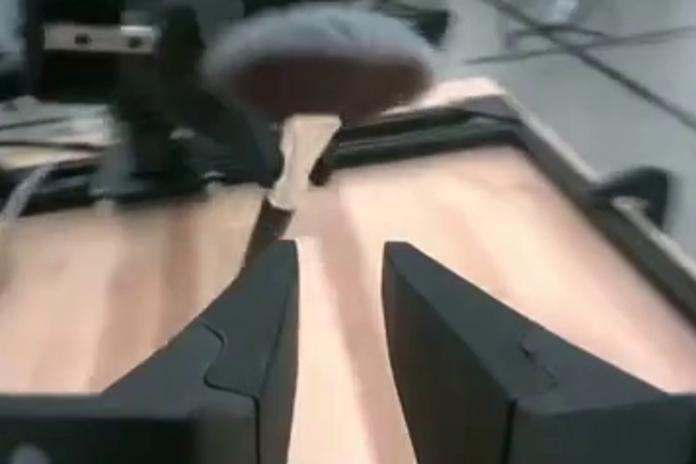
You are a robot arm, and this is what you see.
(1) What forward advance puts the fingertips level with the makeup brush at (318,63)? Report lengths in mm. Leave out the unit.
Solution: 78
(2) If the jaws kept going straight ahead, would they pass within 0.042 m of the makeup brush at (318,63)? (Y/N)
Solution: Y
